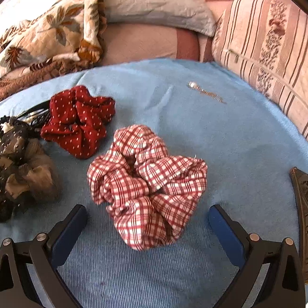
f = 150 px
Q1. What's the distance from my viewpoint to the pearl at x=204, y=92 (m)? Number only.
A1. 0.253

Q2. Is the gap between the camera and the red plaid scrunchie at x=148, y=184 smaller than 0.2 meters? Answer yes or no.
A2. yes

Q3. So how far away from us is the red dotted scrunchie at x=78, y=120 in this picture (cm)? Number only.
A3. 13.8

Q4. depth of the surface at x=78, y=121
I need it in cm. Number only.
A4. 13.8

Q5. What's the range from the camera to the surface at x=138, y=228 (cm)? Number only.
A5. 6.6

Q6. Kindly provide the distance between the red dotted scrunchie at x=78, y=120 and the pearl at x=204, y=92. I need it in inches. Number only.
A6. 9.0

